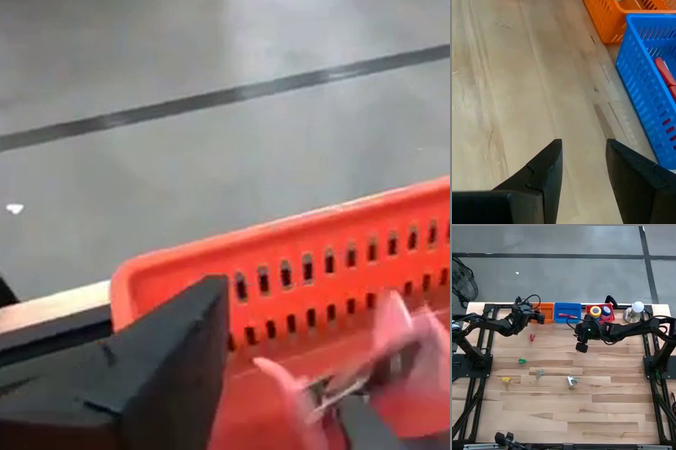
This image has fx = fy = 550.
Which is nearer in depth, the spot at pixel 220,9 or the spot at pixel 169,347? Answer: The spot at pixel 169,347.
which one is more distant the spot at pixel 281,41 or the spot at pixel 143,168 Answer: The spot at pixel 281,41.
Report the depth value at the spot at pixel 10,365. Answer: 186 mm.
